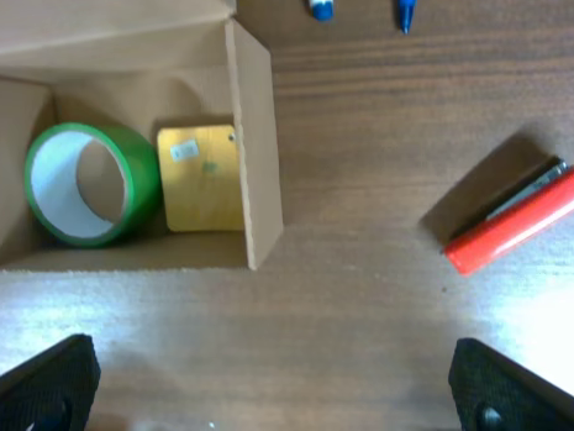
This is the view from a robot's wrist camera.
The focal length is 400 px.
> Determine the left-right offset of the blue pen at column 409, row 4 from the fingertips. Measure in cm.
8.8 centimetres to the right
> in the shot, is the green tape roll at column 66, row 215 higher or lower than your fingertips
higher
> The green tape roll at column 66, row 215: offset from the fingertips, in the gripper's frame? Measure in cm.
16.9 centimetres to the left / 6.7 centimetres down / 21.5 centimetres forward
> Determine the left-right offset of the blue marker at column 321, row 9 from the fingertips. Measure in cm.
3.0 centimetres to the right
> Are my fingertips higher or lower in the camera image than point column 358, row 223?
lower
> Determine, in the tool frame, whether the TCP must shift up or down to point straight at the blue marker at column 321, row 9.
up
